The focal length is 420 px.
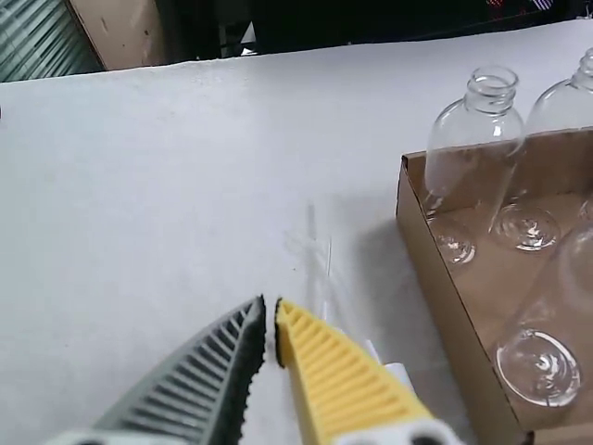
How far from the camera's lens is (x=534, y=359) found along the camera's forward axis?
20.0 cm

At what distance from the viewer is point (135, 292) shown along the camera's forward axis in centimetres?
24.7

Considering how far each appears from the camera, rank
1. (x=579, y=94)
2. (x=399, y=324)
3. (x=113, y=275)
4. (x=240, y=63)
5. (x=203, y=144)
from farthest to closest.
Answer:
(x=240, y=63) → (x=203, y=144) → (x=113, y=275) → (x=399, y=324) → (x=579, y=94)

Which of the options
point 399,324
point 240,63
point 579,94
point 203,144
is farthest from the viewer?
point 240,63

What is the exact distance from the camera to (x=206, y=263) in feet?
0.84

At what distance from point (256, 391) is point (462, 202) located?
0.490 ft

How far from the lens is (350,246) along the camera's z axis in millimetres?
254

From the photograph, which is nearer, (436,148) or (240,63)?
(436,148)

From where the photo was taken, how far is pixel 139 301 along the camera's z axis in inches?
9.54

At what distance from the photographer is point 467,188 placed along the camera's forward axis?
209 mm

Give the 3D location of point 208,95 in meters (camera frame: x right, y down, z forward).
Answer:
(-0.081, -0.117, 0.380)

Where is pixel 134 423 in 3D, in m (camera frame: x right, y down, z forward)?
(-0.031, 0.038, 0.079)

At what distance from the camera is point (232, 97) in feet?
1.23

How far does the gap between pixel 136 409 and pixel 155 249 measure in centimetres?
19.4

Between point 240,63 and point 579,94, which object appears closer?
point 579,94

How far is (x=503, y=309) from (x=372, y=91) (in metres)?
0.22

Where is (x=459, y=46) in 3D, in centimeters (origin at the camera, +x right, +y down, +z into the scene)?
(15.3, -16.6, 39.5)

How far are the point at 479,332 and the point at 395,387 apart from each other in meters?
0.14

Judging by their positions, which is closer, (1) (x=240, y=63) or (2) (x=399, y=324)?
(2) (x=399, y=324)

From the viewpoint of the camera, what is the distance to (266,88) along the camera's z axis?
1.242 feet

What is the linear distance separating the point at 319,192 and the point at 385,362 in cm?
12.3

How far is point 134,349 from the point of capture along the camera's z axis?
22.4cm

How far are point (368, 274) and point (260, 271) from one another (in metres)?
0.06
